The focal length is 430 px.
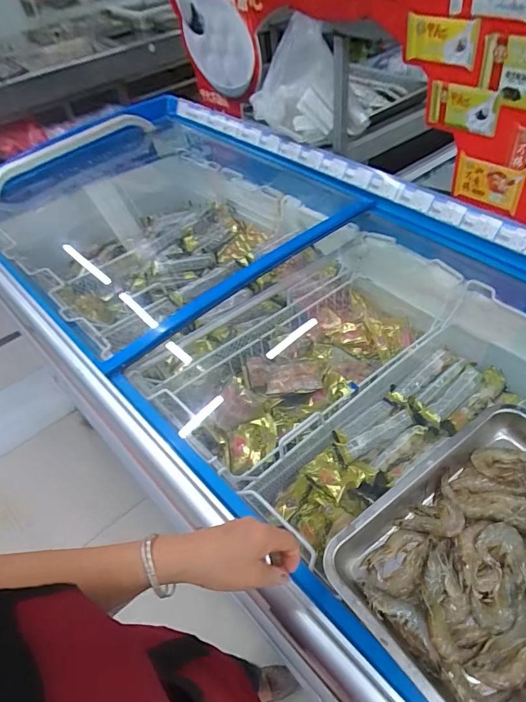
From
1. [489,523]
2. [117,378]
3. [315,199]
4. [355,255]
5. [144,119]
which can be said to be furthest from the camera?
[144,119]

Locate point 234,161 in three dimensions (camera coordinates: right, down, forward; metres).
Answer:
(-0.080, -0.621, 1.712)

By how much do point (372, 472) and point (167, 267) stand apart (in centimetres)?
95.2

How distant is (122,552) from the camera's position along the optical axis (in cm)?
37.9

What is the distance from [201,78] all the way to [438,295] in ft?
3.692

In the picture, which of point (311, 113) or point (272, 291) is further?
point (311, 113)

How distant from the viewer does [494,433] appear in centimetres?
58.2

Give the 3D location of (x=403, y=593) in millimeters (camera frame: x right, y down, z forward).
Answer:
(173, 299, 454)

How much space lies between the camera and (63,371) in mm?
2083

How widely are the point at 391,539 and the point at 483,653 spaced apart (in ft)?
0.537

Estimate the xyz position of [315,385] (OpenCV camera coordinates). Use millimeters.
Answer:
(126, 95, 955)

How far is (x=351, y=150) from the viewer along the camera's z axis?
1.458 metres

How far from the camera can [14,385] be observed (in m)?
2.089

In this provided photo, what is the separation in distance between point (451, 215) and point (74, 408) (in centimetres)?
173.8

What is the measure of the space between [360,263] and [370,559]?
882 mm

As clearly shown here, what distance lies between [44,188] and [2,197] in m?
0.126

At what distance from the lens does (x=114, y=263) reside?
1.554 m

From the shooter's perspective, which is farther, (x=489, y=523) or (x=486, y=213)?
(x=486, y=213)

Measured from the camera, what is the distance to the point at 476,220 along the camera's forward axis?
98.3 cm

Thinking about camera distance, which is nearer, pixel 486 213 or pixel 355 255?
pixel 486 213

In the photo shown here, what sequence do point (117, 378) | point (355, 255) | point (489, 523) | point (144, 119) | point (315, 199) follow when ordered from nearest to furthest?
point (489, 523) < point (117, 378) < point (355, 255) < point (315, 199) < point (144, 119)

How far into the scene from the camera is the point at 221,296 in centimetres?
98.3

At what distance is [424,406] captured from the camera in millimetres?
913
